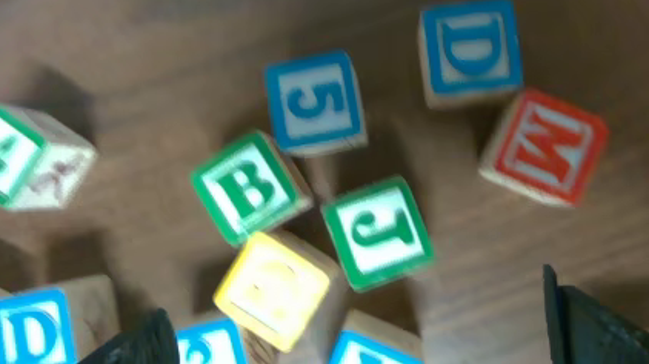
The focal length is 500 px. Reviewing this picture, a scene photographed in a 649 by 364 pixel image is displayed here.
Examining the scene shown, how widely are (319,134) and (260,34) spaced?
62 mm

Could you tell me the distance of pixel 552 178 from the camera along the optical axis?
159mm

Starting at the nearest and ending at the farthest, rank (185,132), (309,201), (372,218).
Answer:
(372,218)
(309,201)
(185,132)

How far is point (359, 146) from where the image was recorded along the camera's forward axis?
19.9 cm

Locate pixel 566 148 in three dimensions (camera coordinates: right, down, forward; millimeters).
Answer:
(79, -11, 158)

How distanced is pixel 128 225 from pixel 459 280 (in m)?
0.136

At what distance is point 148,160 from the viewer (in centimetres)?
21.2

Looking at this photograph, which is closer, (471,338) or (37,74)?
(471,338)

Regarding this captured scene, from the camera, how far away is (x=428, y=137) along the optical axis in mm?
195

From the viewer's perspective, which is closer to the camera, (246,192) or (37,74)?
(246,192)

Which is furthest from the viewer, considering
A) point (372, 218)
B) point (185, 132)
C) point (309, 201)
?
point (185, 132)

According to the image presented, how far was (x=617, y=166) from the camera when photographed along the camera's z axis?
18.3cm

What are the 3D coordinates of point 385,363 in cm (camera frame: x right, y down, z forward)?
(2.0, 5.9, 16.5)

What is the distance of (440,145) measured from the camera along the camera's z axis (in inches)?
7.63

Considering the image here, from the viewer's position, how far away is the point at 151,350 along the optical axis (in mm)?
89

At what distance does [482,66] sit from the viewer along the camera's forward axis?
0.535 ft

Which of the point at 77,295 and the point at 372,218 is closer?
the point at 372,218

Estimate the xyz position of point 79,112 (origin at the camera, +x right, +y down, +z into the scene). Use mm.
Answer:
(-105, -30, 217)

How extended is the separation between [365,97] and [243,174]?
2.34 inches

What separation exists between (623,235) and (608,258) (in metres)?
0.010

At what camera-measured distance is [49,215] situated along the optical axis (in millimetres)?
218

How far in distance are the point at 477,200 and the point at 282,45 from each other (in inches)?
3.95

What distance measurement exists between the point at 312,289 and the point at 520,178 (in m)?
0.078
